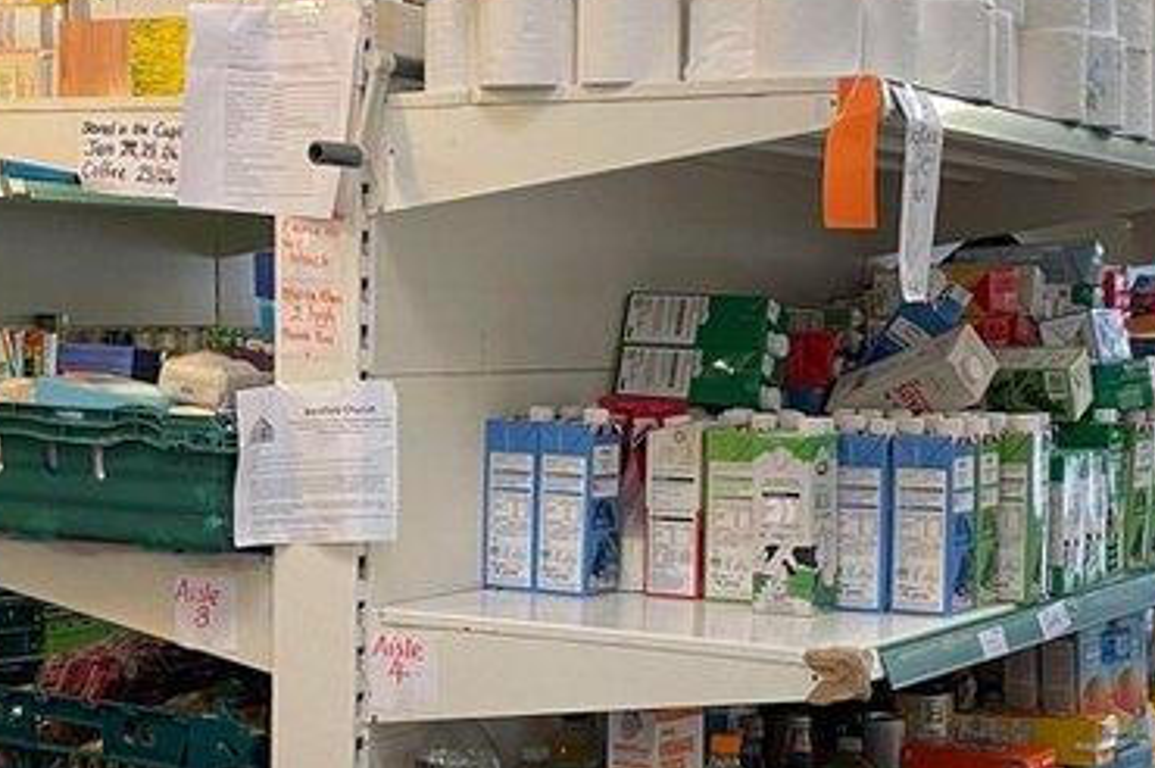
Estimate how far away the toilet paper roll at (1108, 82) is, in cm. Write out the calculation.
Endpoints: (1106, 35), (1106, 130)
True span ≈ 12.4 cm
Span in the image = 130 - 35 = 95 px
Focal length ≈ 2270 px
Distance = focal length × true span / span in the image = 2270 × 12.4 / 95 = 296.3 cm
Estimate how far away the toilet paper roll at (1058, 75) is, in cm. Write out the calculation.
Endpoints: (1051, 27), (1052, 119)
True span ≈ 11.5 cm
Span in the image = √((1052 - 1051)² + (119 - 27)²) = 92 px
Distance = focal length × true span / span in the image = 2270 × 11.5 / 92 = 283.8 cm
